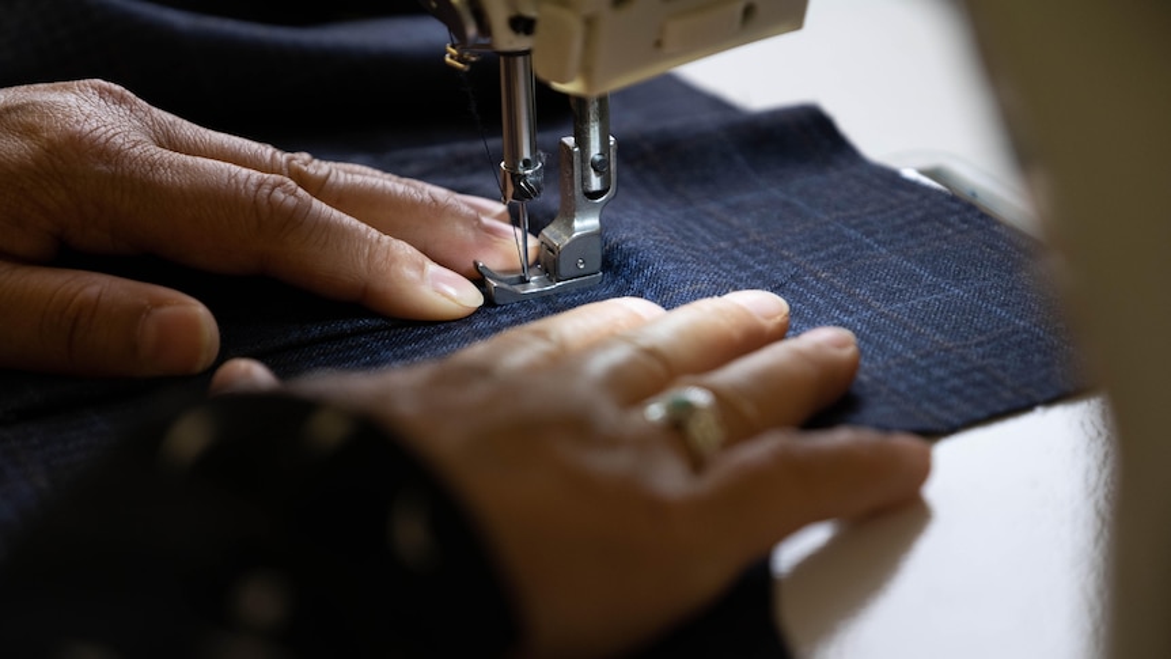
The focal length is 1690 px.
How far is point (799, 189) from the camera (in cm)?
45.0
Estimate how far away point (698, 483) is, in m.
0.30
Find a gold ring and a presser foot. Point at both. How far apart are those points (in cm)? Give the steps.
Gold ring: at (689, 419), depth ~ 30.8 cm
Presser foot: at (530, 284), depth ~ 39.9 cm
Offset across the image ~ 4.2 cm
Depth offset = 39.9 - 30.8 = 9.1 cm
Total distance = sqrt(offset across the image**2 + depth offset**2) = sqrt(4.2**2 + 9.1**2) = 10.0 cm
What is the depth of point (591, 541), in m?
0.28
